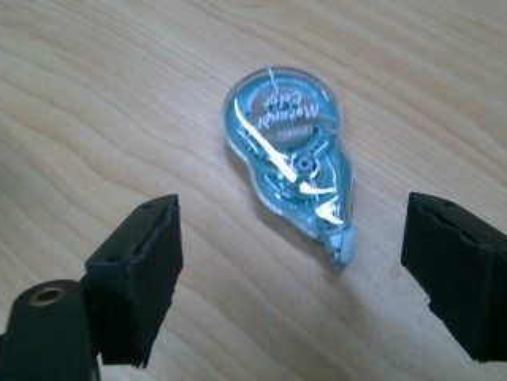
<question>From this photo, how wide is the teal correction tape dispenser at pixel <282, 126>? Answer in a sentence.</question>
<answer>The teal correction tape dispenser at pixel <282, 126> is approximately 40 millimeters in width.</answer>
